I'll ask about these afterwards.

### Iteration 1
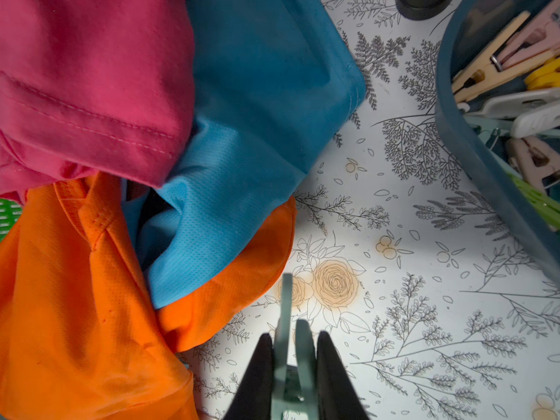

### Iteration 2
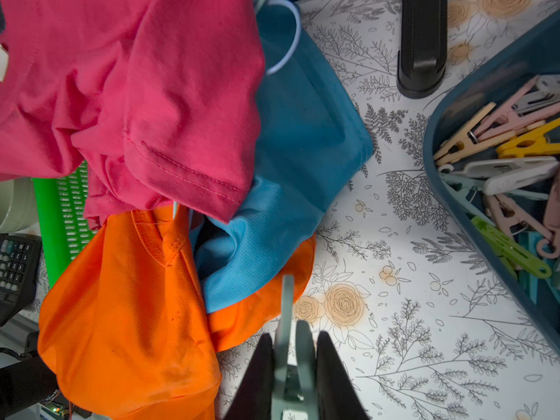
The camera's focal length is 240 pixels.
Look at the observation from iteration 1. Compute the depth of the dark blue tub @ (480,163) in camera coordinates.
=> Approximately 11.1cm
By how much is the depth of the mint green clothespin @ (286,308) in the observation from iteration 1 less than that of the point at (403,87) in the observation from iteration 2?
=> 13.5cm
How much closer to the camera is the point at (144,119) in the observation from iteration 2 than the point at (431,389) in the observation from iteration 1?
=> 3.4cm
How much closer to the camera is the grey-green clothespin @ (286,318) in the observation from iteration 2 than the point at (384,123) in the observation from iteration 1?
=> 9.8cm
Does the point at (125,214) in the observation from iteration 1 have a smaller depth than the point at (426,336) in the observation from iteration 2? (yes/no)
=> Yes
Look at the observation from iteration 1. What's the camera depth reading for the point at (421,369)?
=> Approximately 17.4cm
